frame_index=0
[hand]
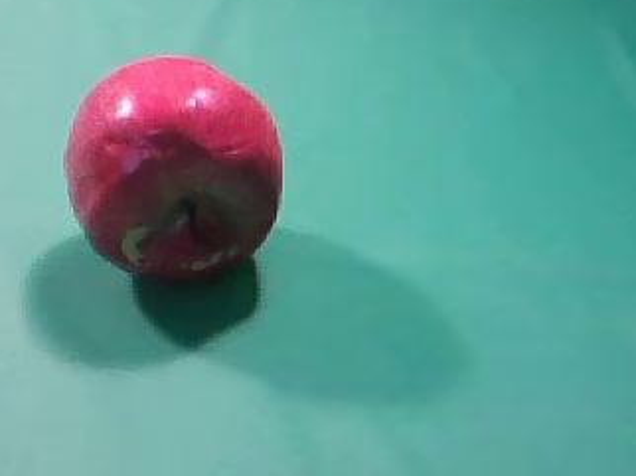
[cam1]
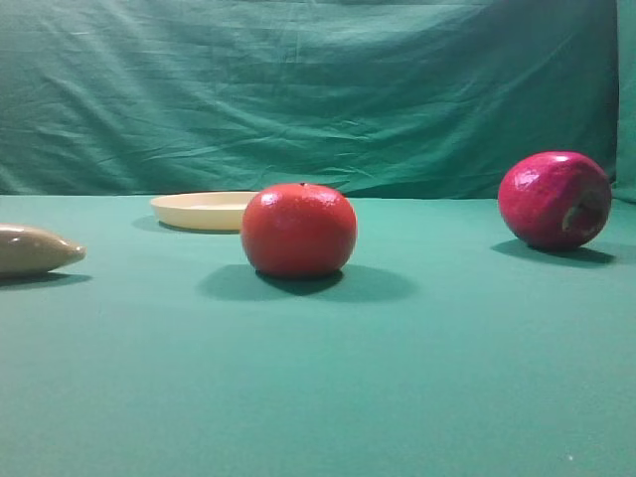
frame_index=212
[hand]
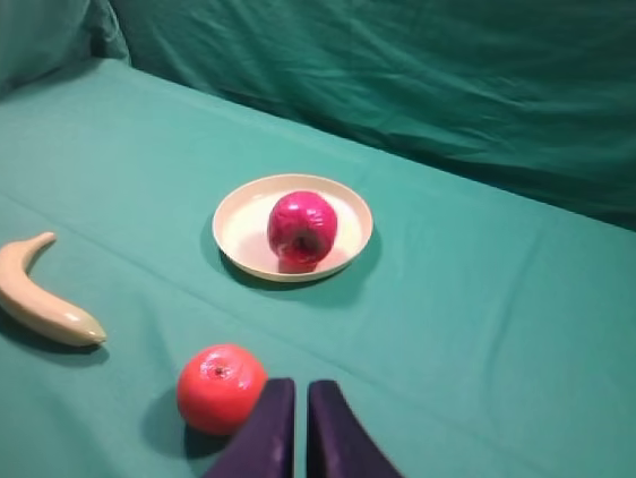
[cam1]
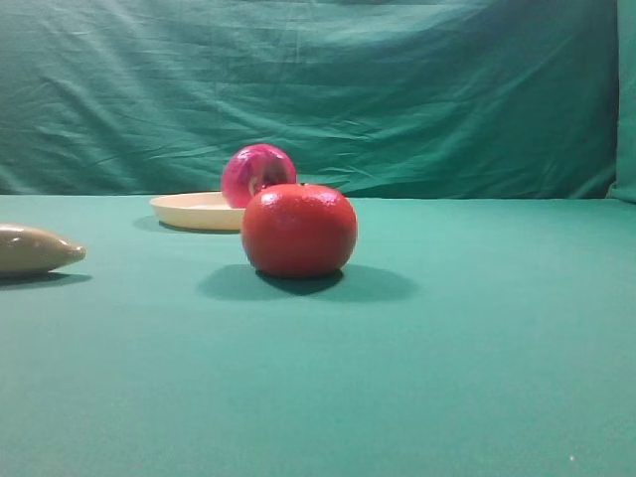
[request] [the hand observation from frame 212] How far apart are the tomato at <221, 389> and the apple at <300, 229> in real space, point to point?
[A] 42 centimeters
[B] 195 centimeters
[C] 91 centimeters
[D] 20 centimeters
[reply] [D] 20 centimeters
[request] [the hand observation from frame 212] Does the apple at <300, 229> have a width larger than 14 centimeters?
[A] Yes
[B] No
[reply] [B] No
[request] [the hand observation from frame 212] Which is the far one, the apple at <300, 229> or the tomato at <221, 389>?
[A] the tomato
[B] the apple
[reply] [B] the apple
